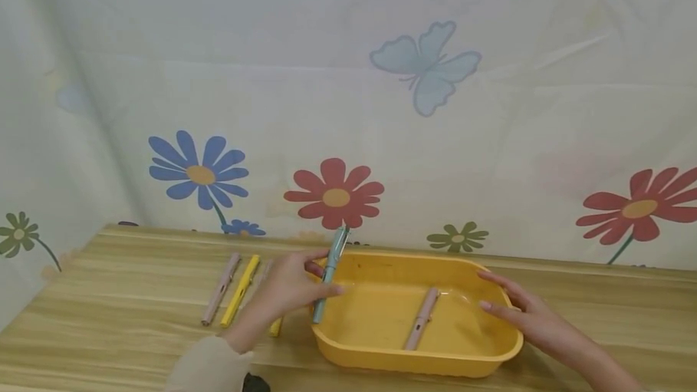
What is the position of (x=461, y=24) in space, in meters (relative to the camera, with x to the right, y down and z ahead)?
(0.121, -0.204, 0.407)

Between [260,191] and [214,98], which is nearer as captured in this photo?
[214,98]

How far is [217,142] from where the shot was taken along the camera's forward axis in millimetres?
509

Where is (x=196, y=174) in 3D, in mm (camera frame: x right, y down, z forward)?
(-229, -35, 550)

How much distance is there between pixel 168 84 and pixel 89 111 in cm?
14.5

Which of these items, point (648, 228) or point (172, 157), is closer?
point (172, 157)

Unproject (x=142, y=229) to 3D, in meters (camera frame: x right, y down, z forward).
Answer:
(-0.376, 0.068, 0.663)

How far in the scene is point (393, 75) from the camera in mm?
445

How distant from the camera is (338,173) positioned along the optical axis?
54.5 centimetres

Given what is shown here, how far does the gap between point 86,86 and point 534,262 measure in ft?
2.392

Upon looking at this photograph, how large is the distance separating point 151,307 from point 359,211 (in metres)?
0.334

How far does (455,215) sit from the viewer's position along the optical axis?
595 mm

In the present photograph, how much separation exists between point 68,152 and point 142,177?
0.354ft

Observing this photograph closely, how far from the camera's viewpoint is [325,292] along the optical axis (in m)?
0.423

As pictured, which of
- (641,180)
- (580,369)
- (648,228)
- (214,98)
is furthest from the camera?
(648,228)

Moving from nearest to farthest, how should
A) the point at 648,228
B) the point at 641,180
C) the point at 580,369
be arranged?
the point at 580,369
the point at 641,180
the point at 648,228

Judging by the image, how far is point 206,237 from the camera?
64.2 cm

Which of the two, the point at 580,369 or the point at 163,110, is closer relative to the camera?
the point at 580,369

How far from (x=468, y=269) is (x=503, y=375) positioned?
138 millimetres

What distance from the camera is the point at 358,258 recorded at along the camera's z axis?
1.789 ft

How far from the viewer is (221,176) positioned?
0.552 metres

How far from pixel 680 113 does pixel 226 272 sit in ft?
2.040

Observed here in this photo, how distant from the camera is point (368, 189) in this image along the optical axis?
22.30 inches
